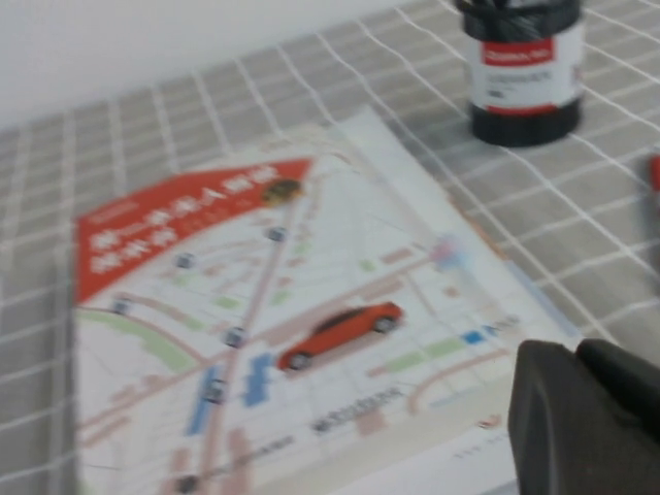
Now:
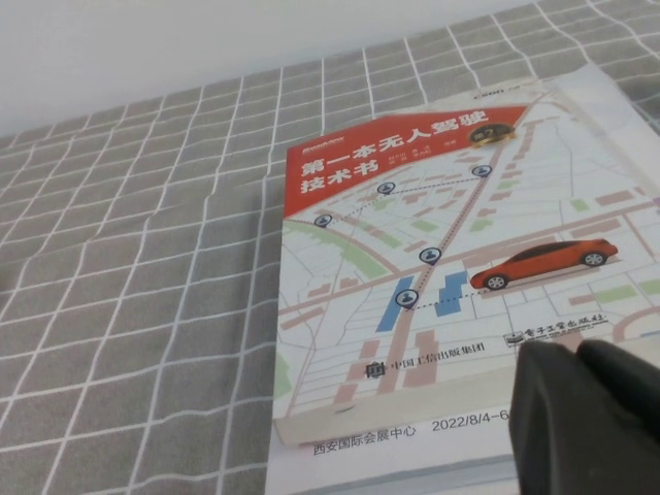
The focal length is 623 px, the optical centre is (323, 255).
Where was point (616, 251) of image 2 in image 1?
[402, 313]
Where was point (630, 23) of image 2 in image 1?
[404, 52]
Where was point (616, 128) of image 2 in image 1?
[395, 174]
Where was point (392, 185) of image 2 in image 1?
[190, 256]
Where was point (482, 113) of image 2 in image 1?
[271, 169]
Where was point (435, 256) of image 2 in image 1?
[239, 337]
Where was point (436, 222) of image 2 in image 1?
[237, 297]
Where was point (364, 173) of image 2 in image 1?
[161, 244]
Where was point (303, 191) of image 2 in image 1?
[97, 270]
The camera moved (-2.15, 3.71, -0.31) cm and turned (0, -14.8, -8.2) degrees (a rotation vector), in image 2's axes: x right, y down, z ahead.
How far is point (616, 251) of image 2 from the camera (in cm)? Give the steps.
In image 1: (402, 313)
Lens distortion: small
Without the rotation = (402, 313) rotated by (0, 14.8, 8.2) degrees = (564, 340)
Disparity in y = 340 - 251 = 89 px
Pixels from centre = 340 - 255 = 85 px
Depth = (focal length × move down - pixels from centre × move ahead) / disparity = (623 × 3.71 - 85 × (-0.31)) / 89 = (2311.33 - (-26.35)) / 89 = 2337.68 / 89 = 26.3 cm
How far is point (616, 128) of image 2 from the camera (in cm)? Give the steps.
In image 1: (395, 174)
Lens distortion: small
Without the rotation = (395, 174) rotated by (0, 14.8, 8.2) degrees = (578, 192)
Disparity in y = 192 - 128 = 64 px
Pixels from centre = 192 - 255 = -63 px
Depth = (focal length × move down - pixels from centre × move ahead) / disparity = (623 × 3.71 - (-63) × (-0.31)) / 64 = (2311.33 - 19.53) / 64 = 2291.8 / 64 = 35.8 cm
